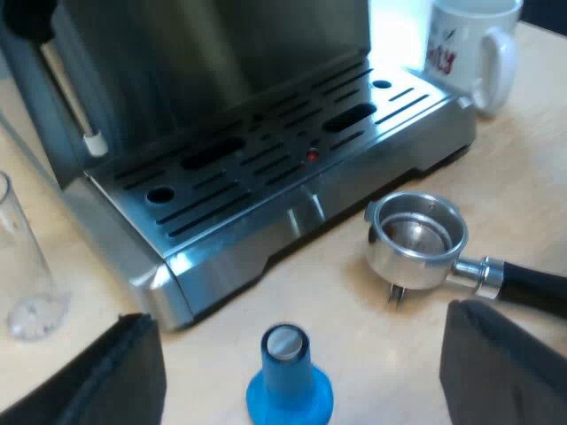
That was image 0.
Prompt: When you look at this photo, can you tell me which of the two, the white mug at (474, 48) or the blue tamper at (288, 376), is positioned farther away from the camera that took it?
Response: white mug

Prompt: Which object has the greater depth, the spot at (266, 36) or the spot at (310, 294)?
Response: spot at (266, 36)

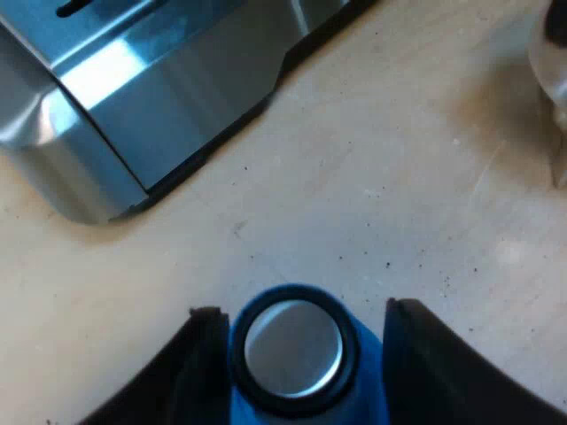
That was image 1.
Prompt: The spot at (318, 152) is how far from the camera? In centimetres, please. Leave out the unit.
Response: 19.5

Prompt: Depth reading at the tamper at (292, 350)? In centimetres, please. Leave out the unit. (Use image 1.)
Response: 9.7

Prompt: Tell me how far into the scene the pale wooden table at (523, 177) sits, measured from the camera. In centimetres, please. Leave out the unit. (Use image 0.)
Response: 46.1

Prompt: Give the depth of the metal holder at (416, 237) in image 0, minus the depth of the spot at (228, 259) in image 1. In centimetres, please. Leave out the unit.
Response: 17.4

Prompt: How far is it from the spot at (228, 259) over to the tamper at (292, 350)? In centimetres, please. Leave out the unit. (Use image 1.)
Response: 8.6

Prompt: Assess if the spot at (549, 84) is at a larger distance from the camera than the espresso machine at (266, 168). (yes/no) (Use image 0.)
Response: Yes.

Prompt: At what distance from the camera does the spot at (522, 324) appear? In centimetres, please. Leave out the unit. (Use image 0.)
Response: 35.5

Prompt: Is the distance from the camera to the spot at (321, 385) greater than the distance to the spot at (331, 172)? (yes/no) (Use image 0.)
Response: No.

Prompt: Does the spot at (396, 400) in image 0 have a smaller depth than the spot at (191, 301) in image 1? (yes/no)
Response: No.

